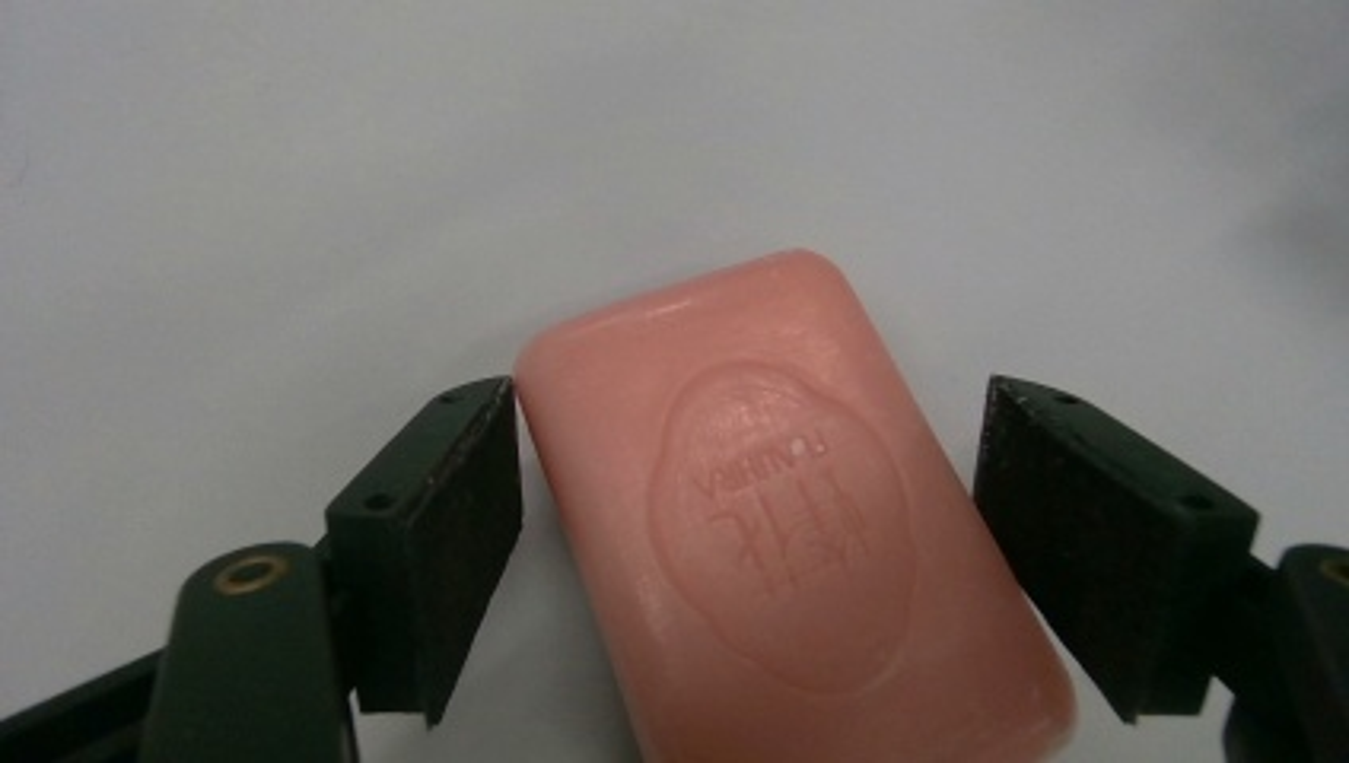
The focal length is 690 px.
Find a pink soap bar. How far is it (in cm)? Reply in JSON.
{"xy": [822, 627], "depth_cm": 8.3}
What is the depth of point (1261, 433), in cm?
12.7
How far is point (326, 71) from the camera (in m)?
0.149
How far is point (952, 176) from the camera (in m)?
0.145
